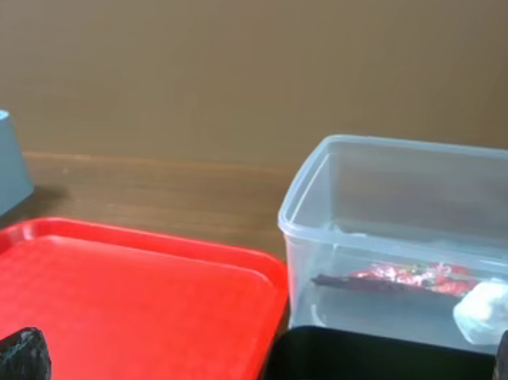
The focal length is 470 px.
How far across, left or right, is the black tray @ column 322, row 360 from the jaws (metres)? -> Right: 0.033 meters
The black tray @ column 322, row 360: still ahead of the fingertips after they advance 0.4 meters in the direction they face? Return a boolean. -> False
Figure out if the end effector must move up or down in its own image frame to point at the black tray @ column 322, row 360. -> Down
